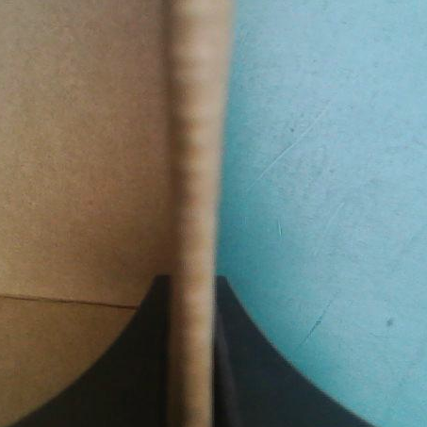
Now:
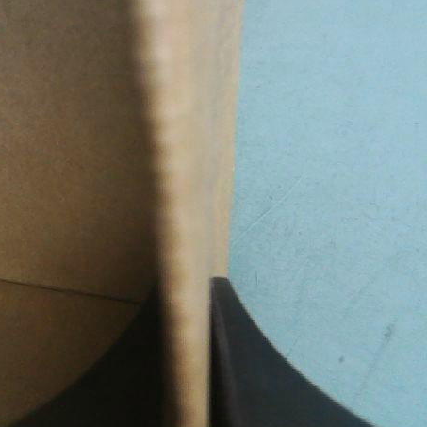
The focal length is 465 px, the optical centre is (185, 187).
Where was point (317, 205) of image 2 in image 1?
[352, 135]
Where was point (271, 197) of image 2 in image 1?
[293, 129]
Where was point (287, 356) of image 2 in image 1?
[320, 320]
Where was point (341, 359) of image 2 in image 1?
[390, 322]
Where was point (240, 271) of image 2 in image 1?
[258, 222]
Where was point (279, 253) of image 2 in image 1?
[306, 196]
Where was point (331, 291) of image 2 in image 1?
[374, 240]
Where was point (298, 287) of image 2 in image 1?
[331, 237]
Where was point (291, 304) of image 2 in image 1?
[324, 258]
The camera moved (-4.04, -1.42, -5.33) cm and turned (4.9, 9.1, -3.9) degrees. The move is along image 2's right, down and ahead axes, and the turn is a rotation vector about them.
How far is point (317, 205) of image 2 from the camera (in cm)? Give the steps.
Same point in image 1: (352, 135)
Lens distortion: small
Corrected for the turn = (352, 135) rotated by (-4.9, -9.1, 3.9) degrees = (274, 185)
Shift in x = 274 - 317 = -43 px
Pixels from centre = 274 - 185 = 89 px
Depth = (focal length × move right - pixels from centre × move ahead) / shift = (465 × (-4.04) - 89 × (-5.33)) / (-43) = (-1878.6 - (-474.37)) / (-43) = -1404.23 / (-43) = 32.7 cm
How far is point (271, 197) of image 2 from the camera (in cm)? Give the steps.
Same point in image 1: (293, 129)
Lens distortion: small
Corrected for the turn = (293, 129) rotated by (-4.9, -9.1, 3.9) degrees = (219, 175)
Shift in x = 219 - 271 = -52 px
Pixels from centre = 219 - 185 = 34 px
Depth = (focal length × move right - pixels from centre × move ahead) / shift = (465 × (-4.04) - 34 × (-5.33)) / (-52) = (-1878.6 - (-181.22)) / (-52) = -1697.38 / (-52) = 32.6 cm
